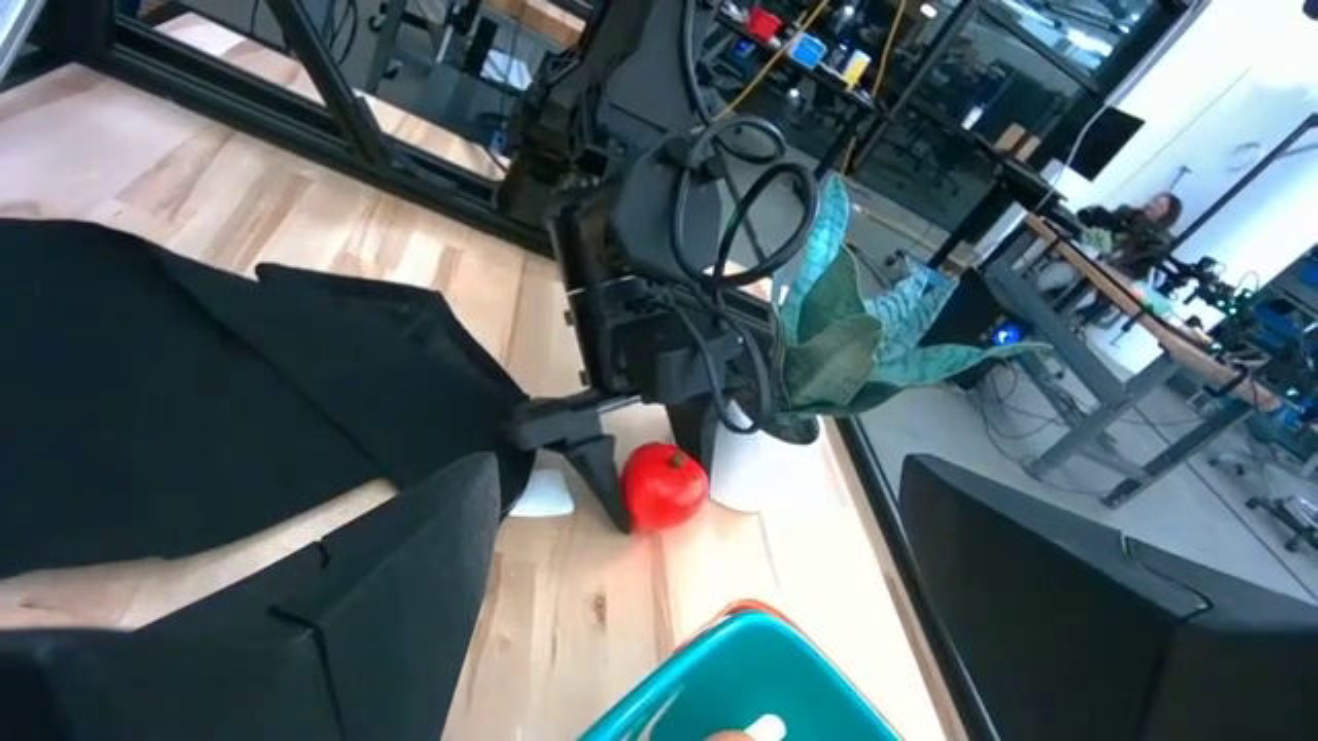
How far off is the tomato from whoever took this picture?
Close to 41.7 cm.
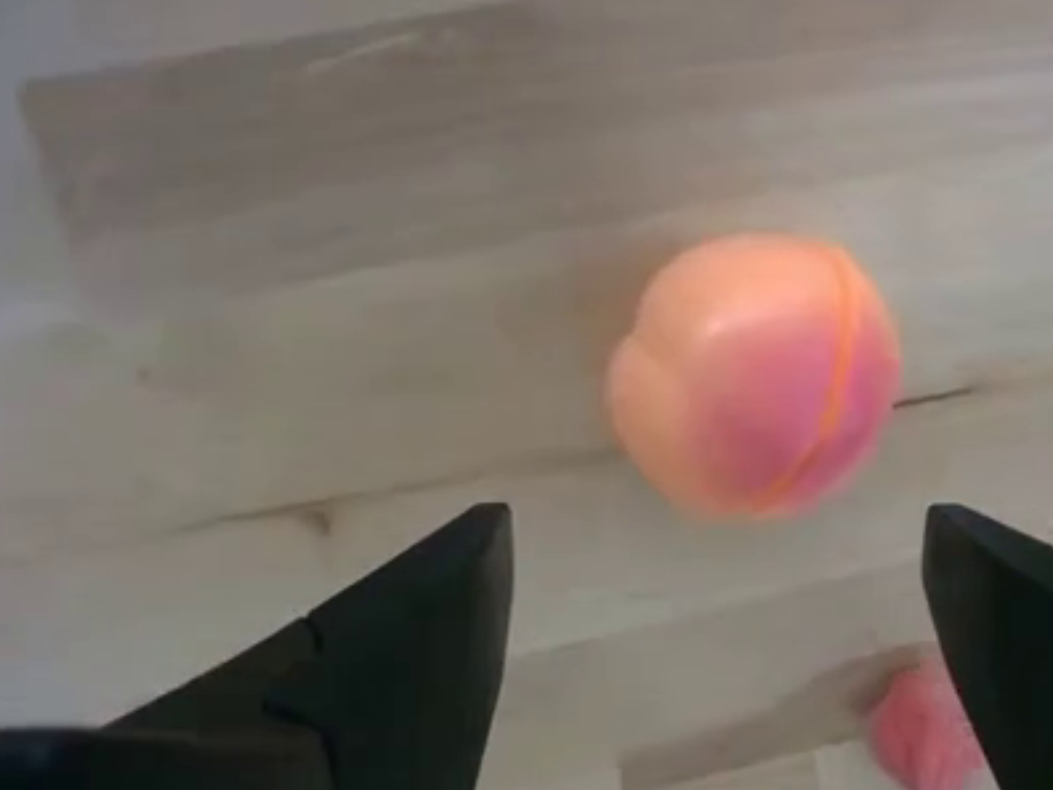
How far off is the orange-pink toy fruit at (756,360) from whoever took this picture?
Close to 13.8 cm.
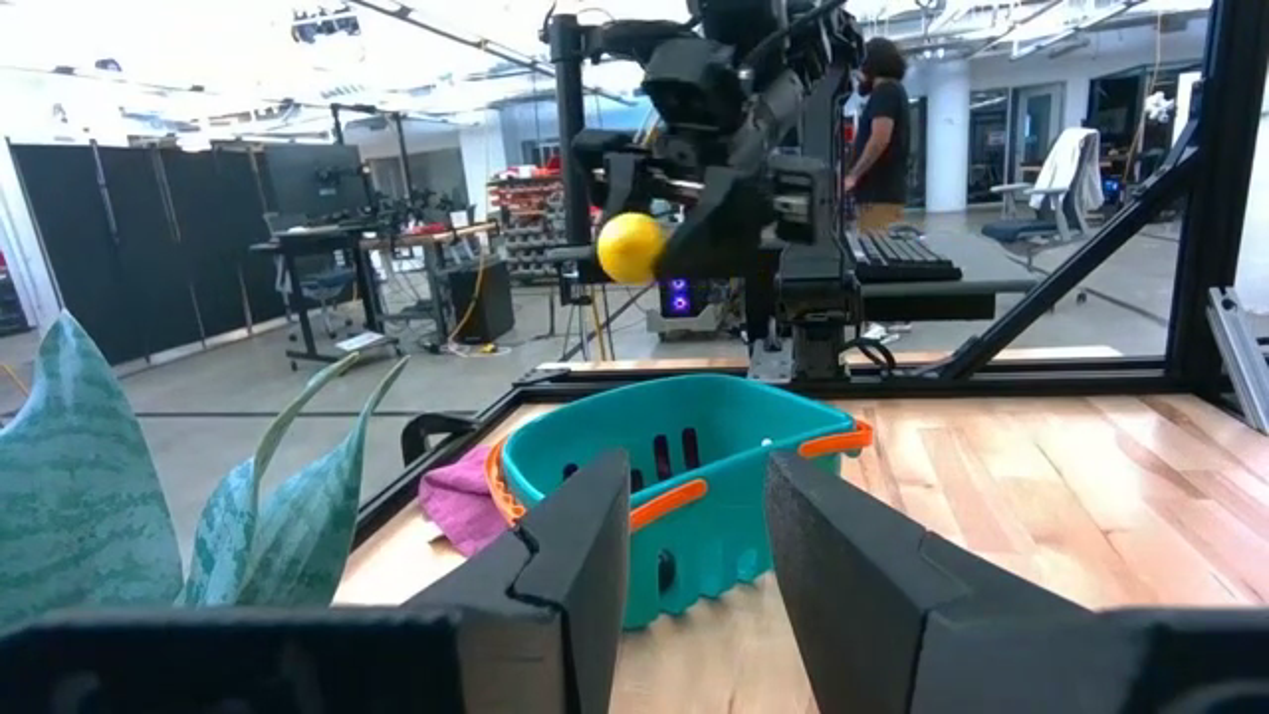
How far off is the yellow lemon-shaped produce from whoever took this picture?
Close to 36.1 cm.
